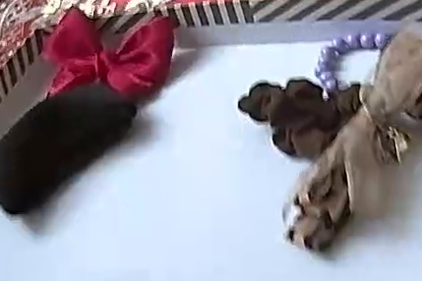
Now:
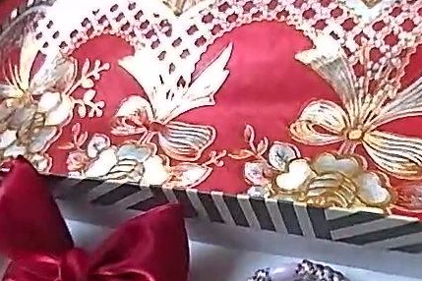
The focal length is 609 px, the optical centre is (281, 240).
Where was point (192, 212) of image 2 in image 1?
[177, 23]
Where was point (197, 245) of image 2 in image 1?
[177, 47]
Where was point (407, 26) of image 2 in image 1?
out of view
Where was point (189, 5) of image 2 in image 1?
out of view
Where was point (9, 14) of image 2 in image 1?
out of view
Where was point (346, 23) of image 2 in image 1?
out of view
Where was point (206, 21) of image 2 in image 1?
out of view
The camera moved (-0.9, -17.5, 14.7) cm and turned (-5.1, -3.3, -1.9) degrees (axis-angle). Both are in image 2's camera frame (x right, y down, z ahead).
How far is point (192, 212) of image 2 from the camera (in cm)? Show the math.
Match in image 1: (177, 23)
Lens distortion: too large to triangulate
Depth ≈ 23.7 cm
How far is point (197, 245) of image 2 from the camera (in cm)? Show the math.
Match in image 1: (177, 47)
Lens distortion: too large to triangulate
Depth ≈ 25.4 cm
